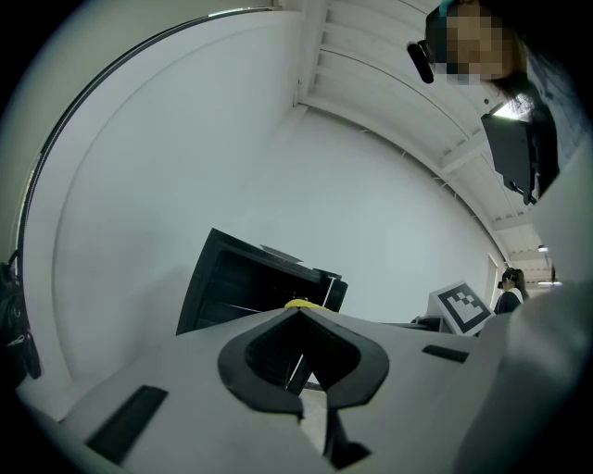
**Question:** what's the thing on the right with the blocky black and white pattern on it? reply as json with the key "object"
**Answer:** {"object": "fiducial marker"}

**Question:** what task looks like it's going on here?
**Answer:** it looks like the gripper is being used to handle something yellow next to a black container.

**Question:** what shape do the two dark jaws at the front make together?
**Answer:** they curve round to a point at the top, a bit like a spade.

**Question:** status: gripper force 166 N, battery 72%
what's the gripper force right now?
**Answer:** the gripper force is 166 N.

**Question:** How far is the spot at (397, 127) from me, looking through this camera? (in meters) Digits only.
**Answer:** 1.191

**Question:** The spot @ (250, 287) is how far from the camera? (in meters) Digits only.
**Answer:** 0.579

